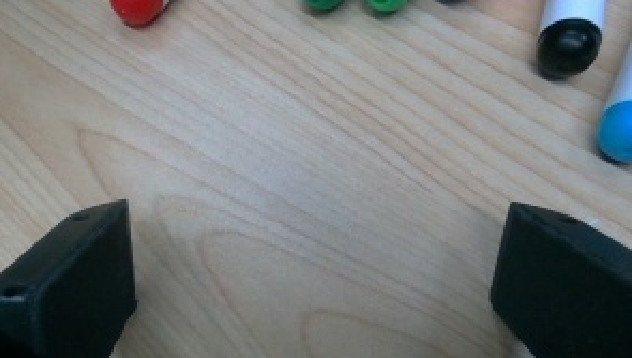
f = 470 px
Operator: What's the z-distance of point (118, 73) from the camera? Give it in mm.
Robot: 130 mm
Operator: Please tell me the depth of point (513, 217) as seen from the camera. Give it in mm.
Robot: 88 mm
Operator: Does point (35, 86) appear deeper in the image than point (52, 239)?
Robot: yes
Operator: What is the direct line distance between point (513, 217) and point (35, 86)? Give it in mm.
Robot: 125 mm
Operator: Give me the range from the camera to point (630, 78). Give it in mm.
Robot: 126 mm
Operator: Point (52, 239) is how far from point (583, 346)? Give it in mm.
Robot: 82 mm
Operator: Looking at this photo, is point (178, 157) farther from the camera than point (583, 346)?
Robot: yes
